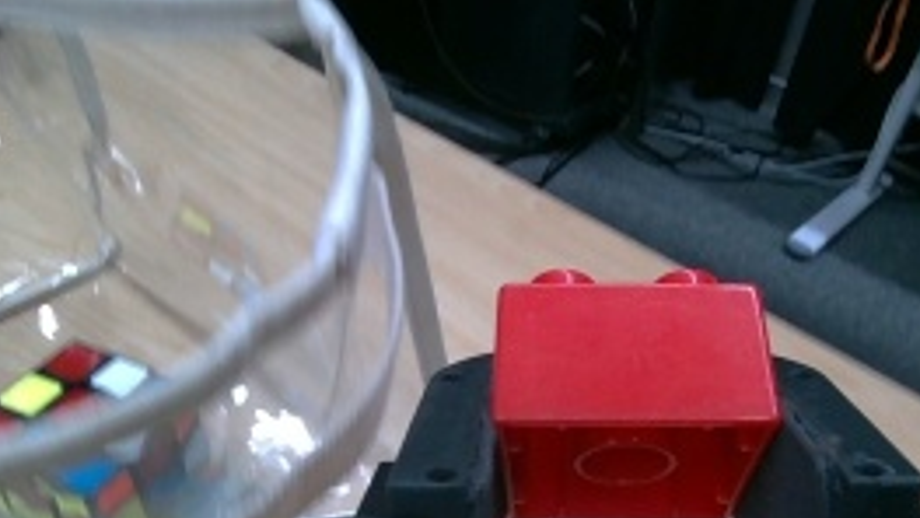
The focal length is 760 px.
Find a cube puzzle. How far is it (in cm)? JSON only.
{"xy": [36, 393], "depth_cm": 25.9}
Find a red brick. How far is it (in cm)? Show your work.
Location: (631, 400)
Opposite edges: (494, 400), (778, 400)
Size in pixels = 778 - 494 = 284 px
Actual size: about 3.2 cm
Distance from the camera = focal length * actual size / size in pixels = 760 * 3.2 / 284 = 8.6 cm
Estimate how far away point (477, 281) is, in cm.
43.1
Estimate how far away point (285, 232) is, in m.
0.43
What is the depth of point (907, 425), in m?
0.40
